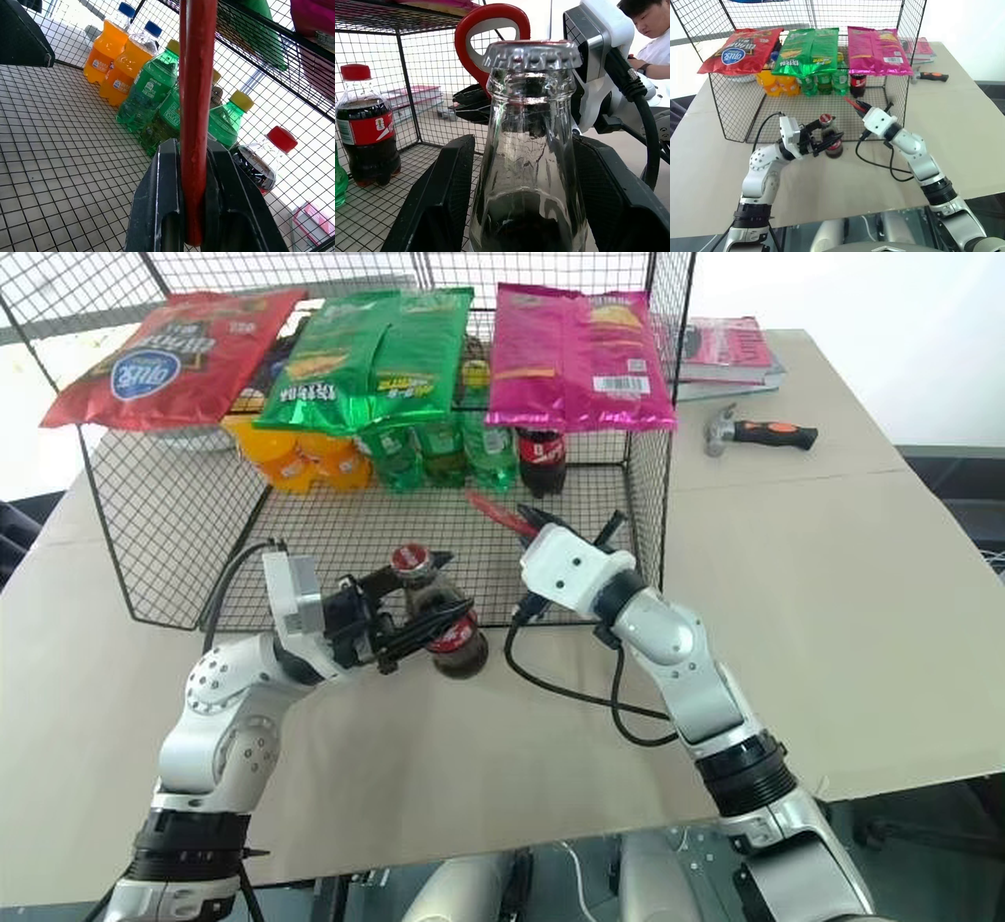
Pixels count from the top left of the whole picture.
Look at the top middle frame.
Looking at this photo, is the spot at pixel x=654, y=91 farther from the camera than the spot at pixel x=359, y=202? Return a boolean. False
So how far away from us is the person located at x=647, y=26 in this picture in cm? Number only. 95.1
dist the person located at x=647, y=26 to the spot at pixel x=498, y=67 in cm? Number only. 118.5
Need depth of the spot at pixel x=580, y=19 from the camera. In cm, please. Number only. 12.6
What is the distance between the camera and the spot at pixel x=353, y=147 in cm? Number only. 26.8
